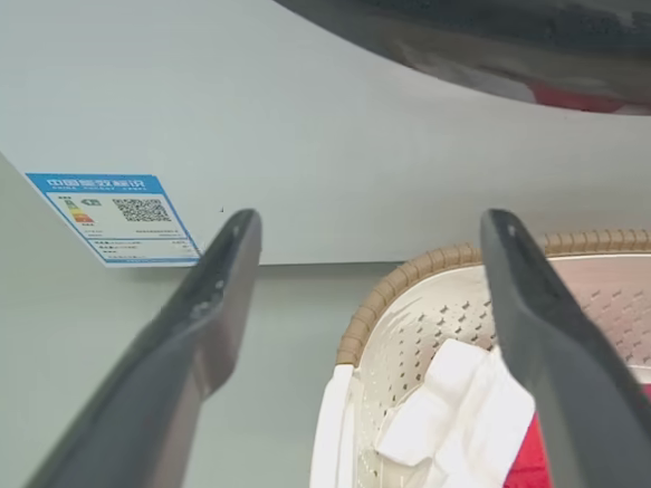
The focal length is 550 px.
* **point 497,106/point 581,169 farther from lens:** Point 581,169.
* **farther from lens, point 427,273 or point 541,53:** Point 427,273.
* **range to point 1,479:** 0.36 m.
